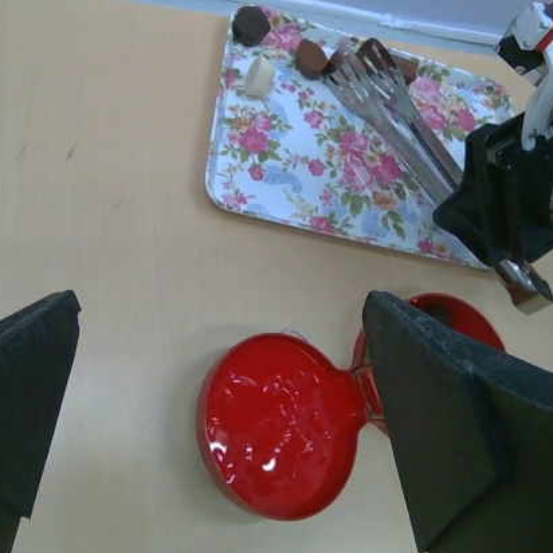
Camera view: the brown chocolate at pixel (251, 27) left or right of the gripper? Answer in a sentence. From the hand's current position, the brown chocolate at pixel (251, 27) is to the right.
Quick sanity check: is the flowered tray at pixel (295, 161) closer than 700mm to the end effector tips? yes
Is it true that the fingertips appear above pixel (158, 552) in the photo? Yes.
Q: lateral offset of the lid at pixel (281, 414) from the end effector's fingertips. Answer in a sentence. The side-to-side move that centers the gripper on the lid at pixel (281, 414) is 32mm right.
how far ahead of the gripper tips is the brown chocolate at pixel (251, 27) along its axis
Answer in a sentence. Looking down the gripper's axis, the fingertips are behind the brown chocolate at pixel (251, 27) by 357mm.
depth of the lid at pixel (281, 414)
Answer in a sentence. The lid at pixel (281, 414) has a depth from the camera of 335mm.
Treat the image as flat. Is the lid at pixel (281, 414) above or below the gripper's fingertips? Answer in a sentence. The lid at pixel (281, 414) appears below the gripper's fingertips in the image.
